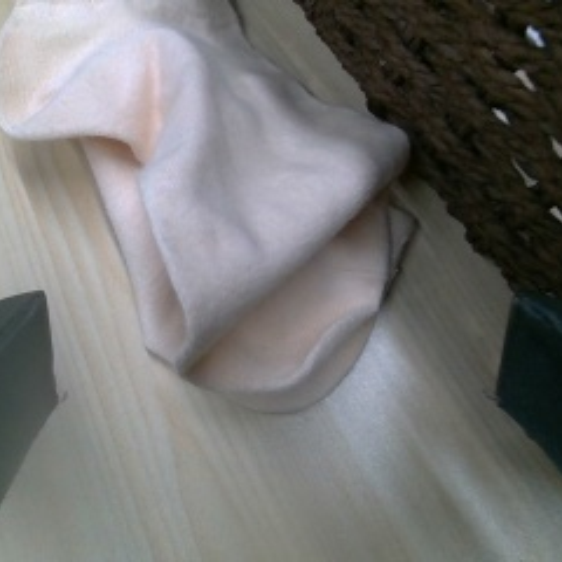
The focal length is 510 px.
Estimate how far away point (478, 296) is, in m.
0.140
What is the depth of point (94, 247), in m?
0.161
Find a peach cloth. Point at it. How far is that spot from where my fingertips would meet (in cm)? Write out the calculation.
Where the fingertips would meet: at (269, 310), depth: about 11.2 cm
Peach cloth: at (242, 169), depth: about 12.5 cm
Ahead = object depth - fingertip depth = 12.5 - 11.2 = 1.3 cm
Right of the fingertips: about -0.5 cm
Down from the fingertips: about -3.4 cm
Total distance = sqrt(ahead^2 + right^2 + down^2) = sqrt(1.3^2 + (-0.5)^2 + (-3.4)^2) = 3.7 cm
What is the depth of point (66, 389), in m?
0.146
